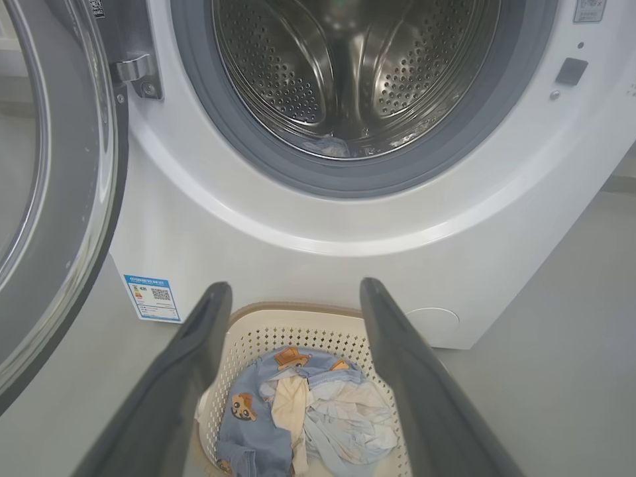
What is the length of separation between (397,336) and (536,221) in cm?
39.1

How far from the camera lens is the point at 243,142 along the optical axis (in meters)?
0.339

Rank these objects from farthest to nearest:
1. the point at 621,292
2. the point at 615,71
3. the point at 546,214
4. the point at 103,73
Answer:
the point at 621,292 → the point at 546,214 → the point at 615,71 → the point at 103,73

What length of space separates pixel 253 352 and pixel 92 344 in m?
0.266

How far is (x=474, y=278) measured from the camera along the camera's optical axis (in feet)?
1.481

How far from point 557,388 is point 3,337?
0.722 metres

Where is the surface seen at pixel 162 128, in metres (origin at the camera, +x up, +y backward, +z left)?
(0.115, -0.328, 0.163)

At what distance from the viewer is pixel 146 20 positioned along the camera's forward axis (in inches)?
10.33

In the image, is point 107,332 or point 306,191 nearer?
point 306,191

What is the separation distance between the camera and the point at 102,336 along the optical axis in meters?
0.514

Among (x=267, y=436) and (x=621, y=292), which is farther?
(x=621, y=292)

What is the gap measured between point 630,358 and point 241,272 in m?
0.742

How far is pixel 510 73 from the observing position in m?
0.294

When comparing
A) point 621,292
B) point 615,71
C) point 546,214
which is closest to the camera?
point 615,71

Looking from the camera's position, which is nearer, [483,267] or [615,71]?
[615,71]

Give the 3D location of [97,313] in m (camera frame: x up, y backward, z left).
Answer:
(-0.127, -0.529, 0.372)

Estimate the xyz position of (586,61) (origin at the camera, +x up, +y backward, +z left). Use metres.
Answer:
(0.161, -0.286, -0.244)

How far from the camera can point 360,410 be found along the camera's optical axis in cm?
47.4

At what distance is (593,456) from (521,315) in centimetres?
25.5

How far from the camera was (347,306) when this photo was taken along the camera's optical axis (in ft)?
1.611

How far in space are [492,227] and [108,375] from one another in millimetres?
583

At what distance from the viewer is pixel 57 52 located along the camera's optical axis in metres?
0.150

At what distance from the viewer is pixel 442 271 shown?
0.442 m
